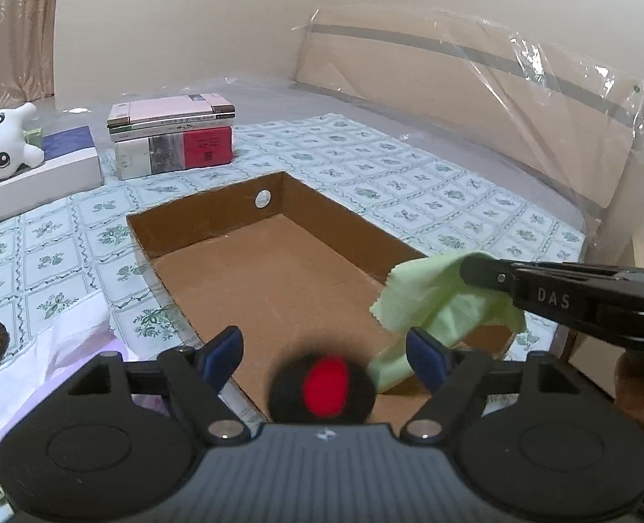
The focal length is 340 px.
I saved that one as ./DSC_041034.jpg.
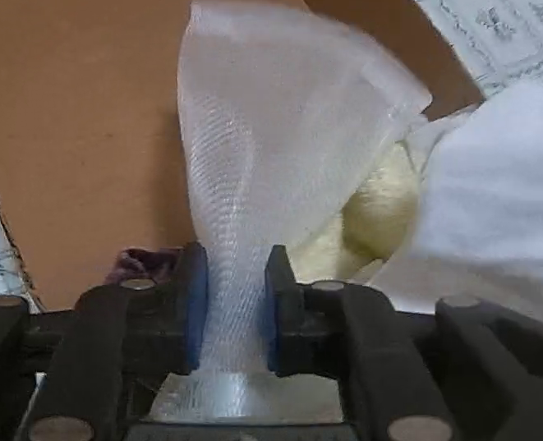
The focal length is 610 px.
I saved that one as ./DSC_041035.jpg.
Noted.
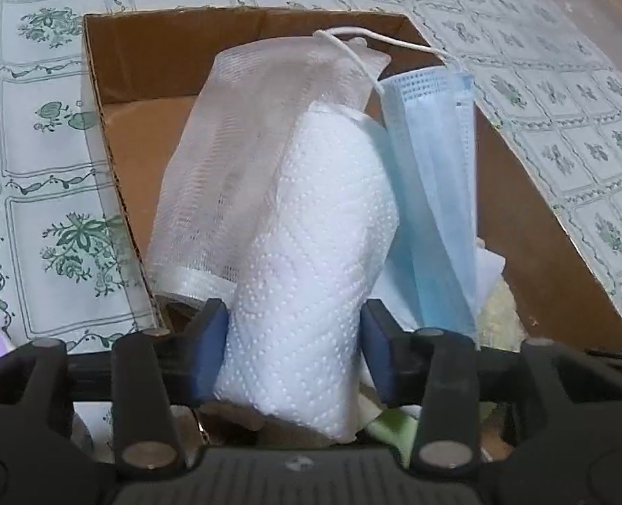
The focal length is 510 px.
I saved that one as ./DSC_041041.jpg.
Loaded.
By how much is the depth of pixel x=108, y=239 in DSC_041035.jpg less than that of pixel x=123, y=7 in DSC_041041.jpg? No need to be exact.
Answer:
0.08m
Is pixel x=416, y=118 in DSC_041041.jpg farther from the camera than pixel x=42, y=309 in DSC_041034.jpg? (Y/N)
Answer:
N
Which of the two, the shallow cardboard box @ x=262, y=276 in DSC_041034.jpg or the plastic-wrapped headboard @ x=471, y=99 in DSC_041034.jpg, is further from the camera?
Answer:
the plastic-wrapped headboard
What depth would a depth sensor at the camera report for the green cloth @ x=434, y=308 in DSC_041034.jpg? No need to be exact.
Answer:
roughly 0.22m
